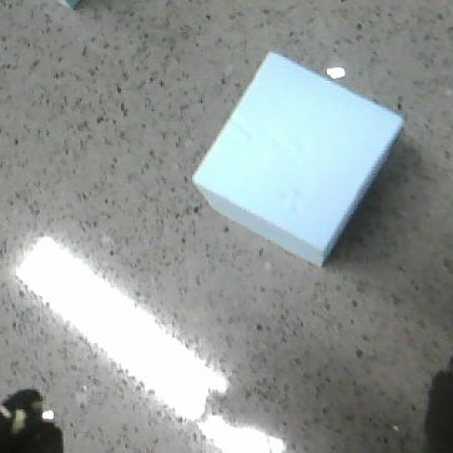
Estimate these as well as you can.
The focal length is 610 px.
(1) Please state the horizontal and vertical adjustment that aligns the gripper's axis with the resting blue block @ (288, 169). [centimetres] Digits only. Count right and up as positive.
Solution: [+2.0, +2.2]
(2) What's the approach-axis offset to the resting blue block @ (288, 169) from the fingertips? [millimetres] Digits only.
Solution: 131
